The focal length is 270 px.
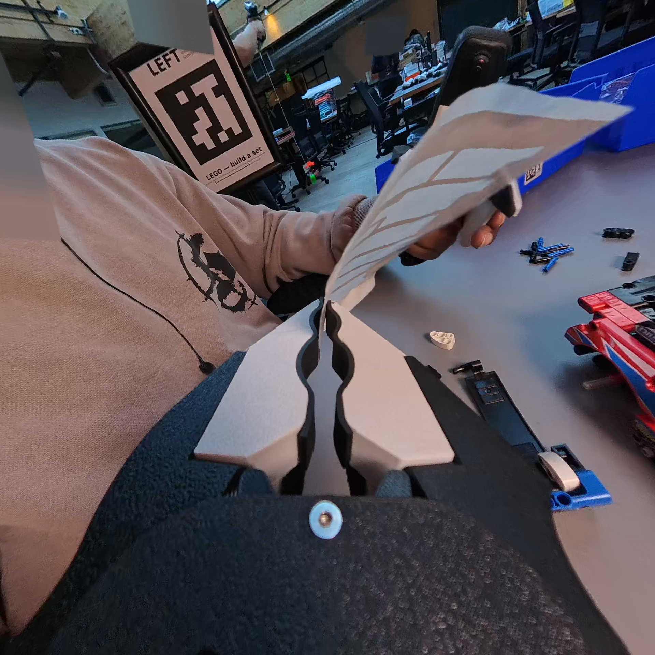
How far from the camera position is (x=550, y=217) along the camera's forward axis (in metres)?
0.367

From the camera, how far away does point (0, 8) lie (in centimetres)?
330.9

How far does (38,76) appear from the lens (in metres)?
4.091

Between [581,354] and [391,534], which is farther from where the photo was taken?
[581,354]

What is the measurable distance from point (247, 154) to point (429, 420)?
816 millimetres

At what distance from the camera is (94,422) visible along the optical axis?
0.670 ft

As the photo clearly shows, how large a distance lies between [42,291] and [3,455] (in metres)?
0.118

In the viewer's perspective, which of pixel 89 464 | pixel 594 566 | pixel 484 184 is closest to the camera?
pixel 484 184

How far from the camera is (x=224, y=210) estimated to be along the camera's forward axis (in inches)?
16.25

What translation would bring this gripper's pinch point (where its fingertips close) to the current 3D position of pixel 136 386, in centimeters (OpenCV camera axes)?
(-16.2, 6.5, 8.0)

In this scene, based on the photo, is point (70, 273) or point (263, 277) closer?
point (70, 273)

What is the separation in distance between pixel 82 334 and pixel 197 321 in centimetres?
9.8

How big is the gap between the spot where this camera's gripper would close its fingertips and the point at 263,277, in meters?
0.335

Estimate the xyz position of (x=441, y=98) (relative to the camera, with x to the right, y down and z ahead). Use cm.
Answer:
(10.6, -21.3, 25.6)

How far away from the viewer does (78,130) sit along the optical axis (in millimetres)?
4570

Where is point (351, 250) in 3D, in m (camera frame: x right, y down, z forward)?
(0.010, -0.033, 0.117)

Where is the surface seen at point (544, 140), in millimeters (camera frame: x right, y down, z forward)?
(66, -57, 84)

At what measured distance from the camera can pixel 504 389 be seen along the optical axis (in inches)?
8.39

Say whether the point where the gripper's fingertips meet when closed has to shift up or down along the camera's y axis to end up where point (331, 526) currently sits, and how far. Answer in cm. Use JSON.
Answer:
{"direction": "down", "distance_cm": 5.3}

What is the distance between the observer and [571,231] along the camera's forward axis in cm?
32.8

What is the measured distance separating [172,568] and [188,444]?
2.6 cm

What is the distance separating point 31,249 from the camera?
8.54 inches

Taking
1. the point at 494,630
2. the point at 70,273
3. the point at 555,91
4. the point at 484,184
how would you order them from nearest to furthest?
the point at 494,630 < the point at 484,184 < the point at 70,273 < the point at 555,91

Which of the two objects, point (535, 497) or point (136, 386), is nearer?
point (535, 497)

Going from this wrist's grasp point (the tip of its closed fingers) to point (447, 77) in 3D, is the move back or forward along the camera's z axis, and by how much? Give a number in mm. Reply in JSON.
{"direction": "forward", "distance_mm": 90}

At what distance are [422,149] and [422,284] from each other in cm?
28.8
